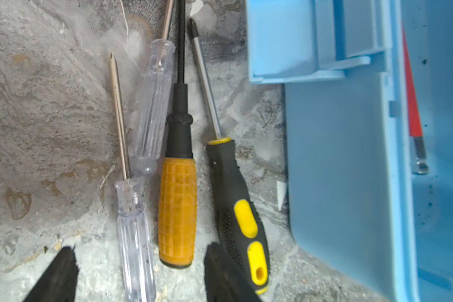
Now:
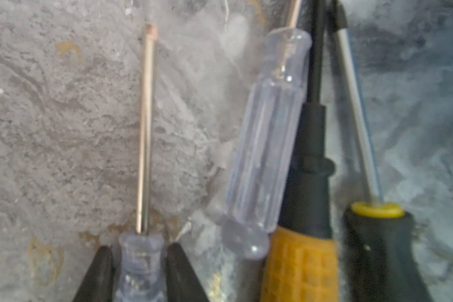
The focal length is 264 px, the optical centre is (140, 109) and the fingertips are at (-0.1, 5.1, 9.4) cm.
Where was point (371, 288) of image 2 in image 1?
[217, 185]
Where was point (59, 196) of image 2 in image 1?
[24, 159]
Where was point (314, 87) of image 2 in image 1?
[181, 73]
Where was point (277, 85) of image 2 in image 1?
[156, 73]
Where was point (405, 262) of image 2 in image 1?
[231, 167]
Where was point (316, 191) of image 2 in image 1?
[181, 132]
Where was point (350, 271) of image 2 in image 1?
[211, 181]
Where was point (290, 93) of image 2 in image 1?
[162, 78]
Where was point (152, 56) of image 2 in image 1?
[81, 60]
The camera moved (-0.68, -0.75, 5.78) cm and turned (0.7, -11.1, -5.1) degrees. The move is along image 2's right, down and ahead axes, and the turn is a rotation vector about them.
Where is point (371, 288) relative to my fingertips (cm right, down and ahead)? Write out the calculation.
In image 1: (217, 185)
Lens distortion: small
With the camera's turn undone = (217, 185) rotated by (-0.7, 11.1, 5.1) degrees = (269, 204)
Parallax in x = 269 - 371 = -102 px
Pixels from centre = 269 - 140 = 129 px
Depth = (focal length * move right - pixels from centre * move ahead) / parallax = (264 * (-0.68) - 129 * 5.78) / (-102) = (-179.52 - 745.62) / (-102) = -925.14 / (-102) = 9.1 cm
Right of the camera ≈ 8.0 cm
Down from the camera ≈ 5.8 cm
Offset = (right, down, depth) - fingertips = (8.0, 5.8, 9.1) - (-0.1, 5.1, 9.4) = (8.1, 0.7, -0.3) cm
If I closed now, would that point be between the fingertips? no
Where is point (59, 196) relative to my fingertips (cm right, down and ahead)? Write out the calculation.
In image 1: (24, 159)
Lens distortion: small
With the camera's turn undone = (24, 159) rotated by (-0.7, 11.1, 5.1) degrees = (77, 151)
Parallax in y = 151 - 196 = -45 px
Pixels from centre = 151 - 109 = 42 px
Depth = (focal length * move down - pixels from centre * move ahead) / parallax = (264 * (-0.75) - 42 * 5.78) / (-45) = (-198 - 242.76) / (-45) = -440.76 / (-45) = 9.8 cm
Right of the camera ≈ -3.0 cm
Down from the camera ≈ 3.0 cm
Offset = (right, down, depth) - fingertips = (-3.0, 3.0, 9.8) - (-0.1, 5.1, 9.4) = (-2.9, -2.1, 0.4) cm
If I closed now, would that point be between the fingertips? maybe
